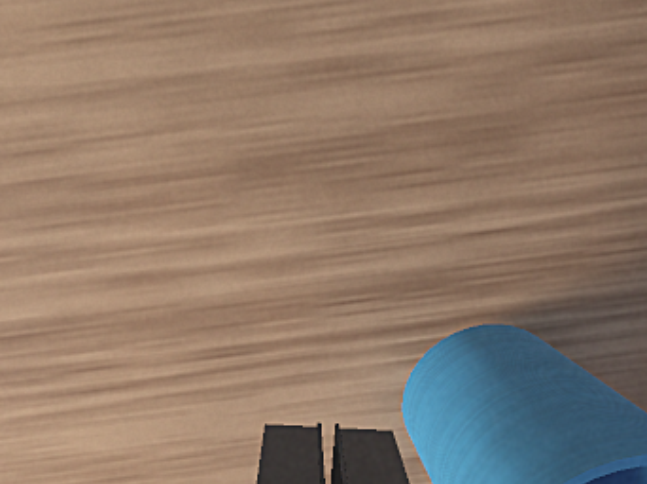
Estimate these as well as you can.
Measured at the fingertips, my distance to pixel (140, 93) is 4.9 inches.
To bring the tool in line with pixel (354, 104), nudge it right.
